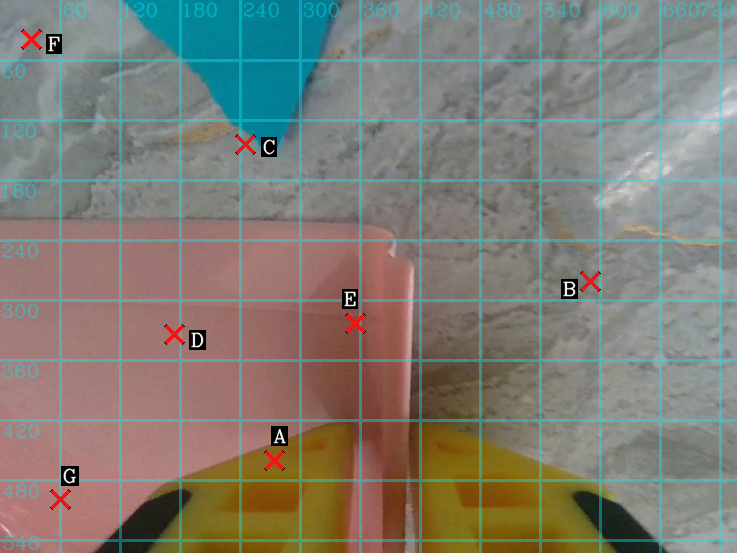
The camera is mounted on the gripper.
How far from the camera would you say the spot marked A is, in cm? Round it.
About 7 centimeters from the camera.
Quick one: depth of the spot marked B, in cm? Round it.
It's roughly 7 centimeters from the lens.
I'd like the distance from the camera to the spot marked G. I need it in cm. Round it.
Looks like 11 centimeters.
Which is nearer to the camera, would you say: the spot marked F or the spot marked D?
That's the spot marked F.
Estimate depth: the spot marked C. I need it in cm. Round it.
Maybe 7 centimeters.
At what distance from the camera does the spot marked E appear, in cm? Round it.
About 8 centimeters from the camera.
